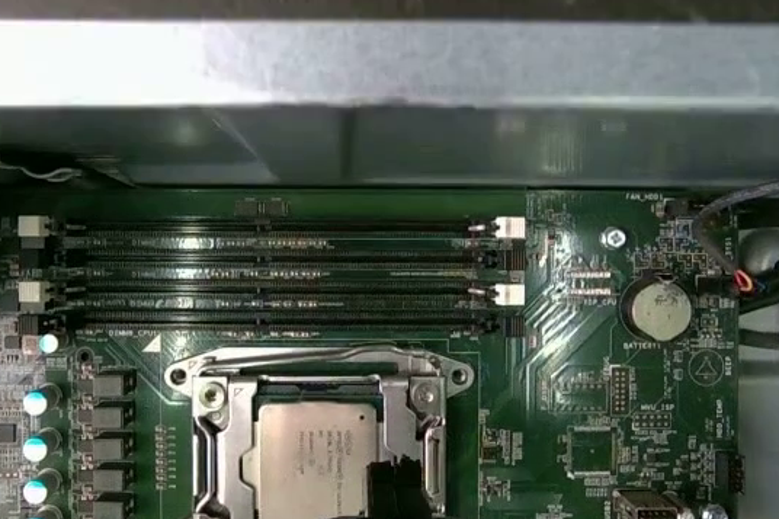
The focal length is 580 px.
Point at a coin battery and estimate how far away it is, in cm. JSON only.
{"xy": [656, 310], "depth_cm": 18.8}
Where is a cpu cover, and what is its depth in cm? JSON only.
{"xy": [223, 461], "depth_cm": 18.7}
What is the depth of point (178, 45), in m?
0.044
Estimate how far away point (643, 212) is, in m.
0.194
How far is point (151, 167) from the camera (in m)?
0.166
